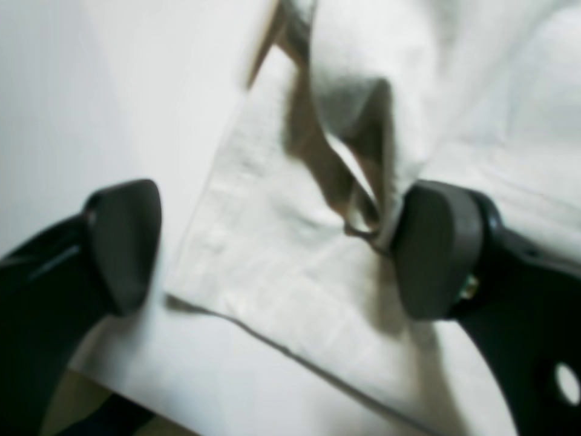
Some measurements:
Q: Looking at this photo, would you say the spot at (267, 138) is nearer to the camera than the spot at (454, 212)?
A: nope
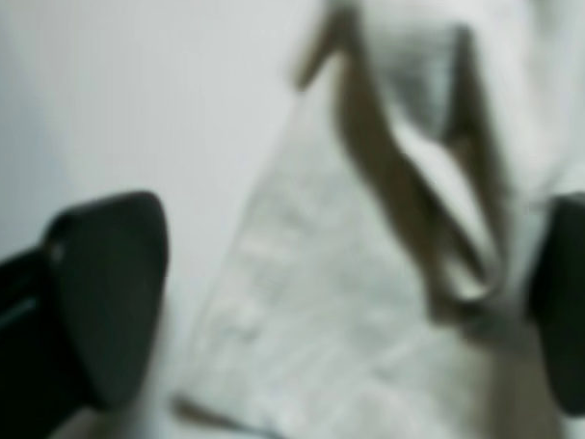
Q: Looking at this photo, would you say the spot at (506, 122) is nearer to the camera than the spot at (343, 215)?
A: yep
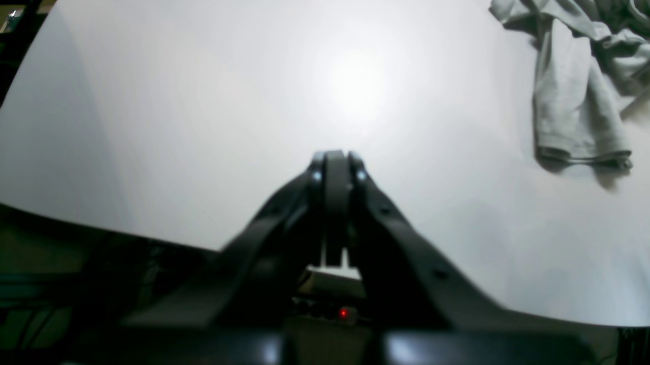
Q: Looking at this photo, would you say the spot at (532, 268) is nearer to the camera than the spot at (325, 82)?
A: yep
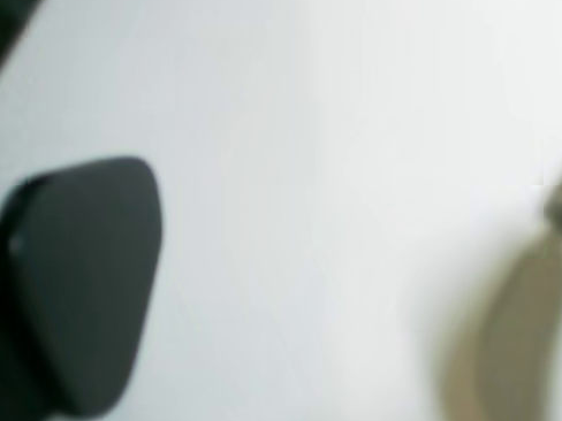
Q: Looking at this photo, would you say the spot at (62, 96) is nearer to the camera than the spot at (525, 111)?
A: nope
